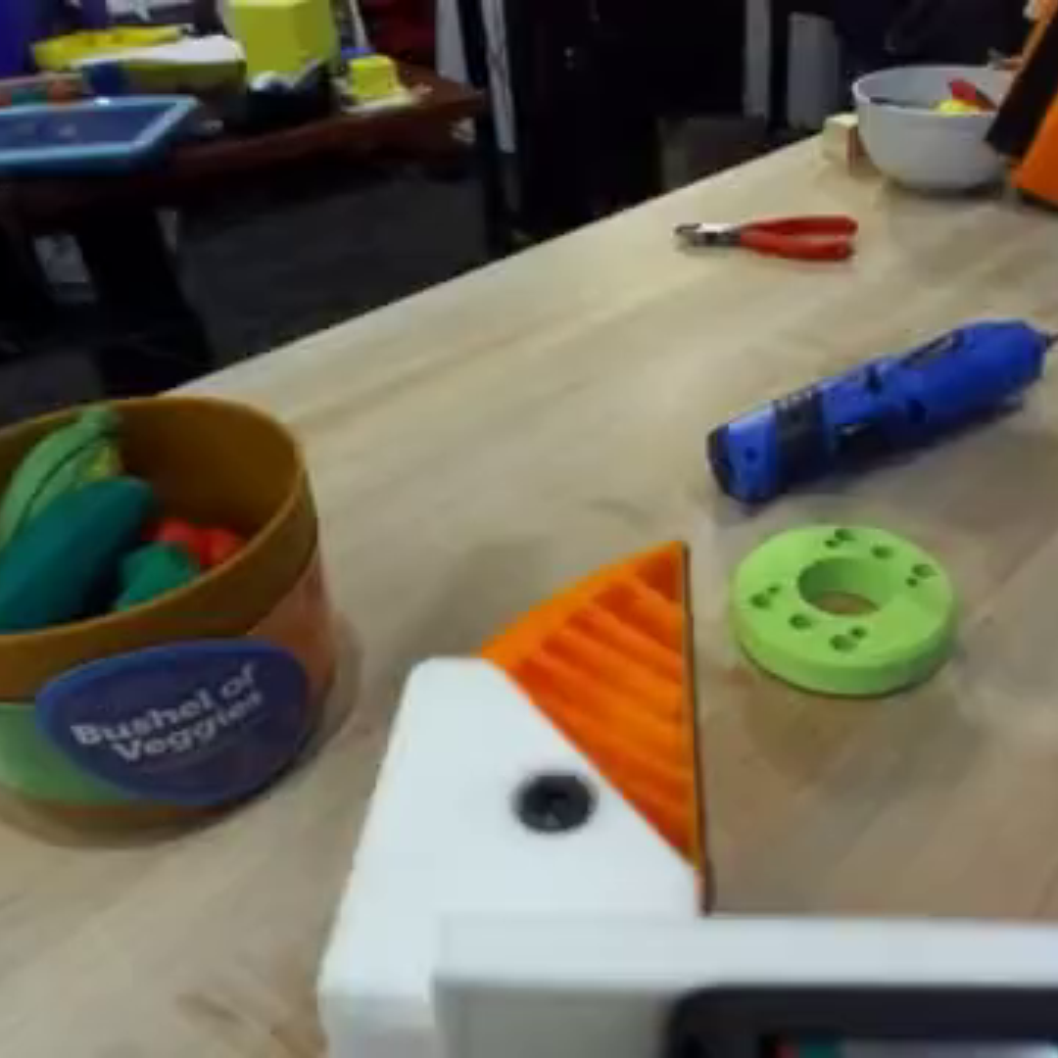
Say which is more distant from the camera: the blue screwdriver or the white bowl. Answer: The white bowl is further away.
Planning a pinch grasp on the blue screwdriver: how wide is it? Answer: 4.7 cm or so.
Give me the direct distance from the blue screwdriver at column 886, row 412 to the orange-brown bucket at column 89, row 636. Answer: Roughly 35.8 cm.
